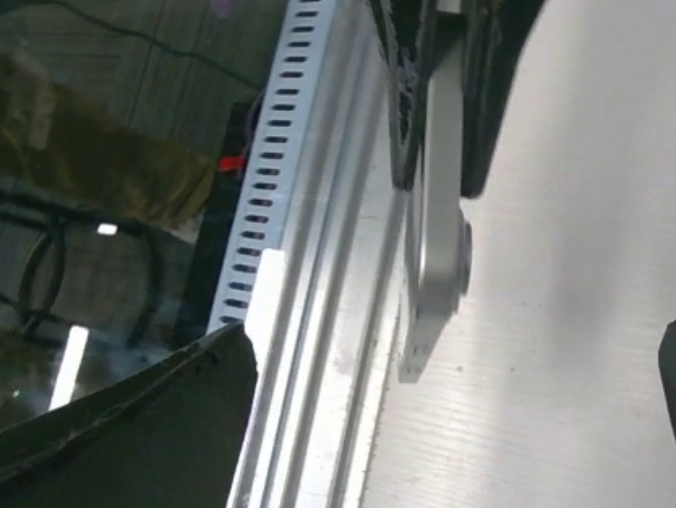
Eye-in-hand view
Looking at the thin silver-edged black phone at pixel 433,252 and the spot at 104,44, the one further back is the spot at 104,44.
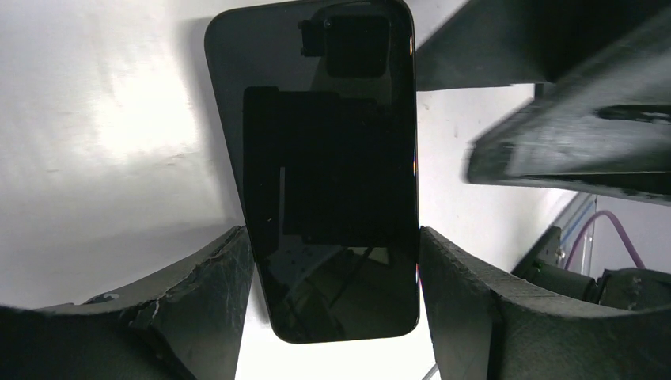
Looking at the spot at 85,305 and the spot at 82,274, the one further back is the spot at 82,274.
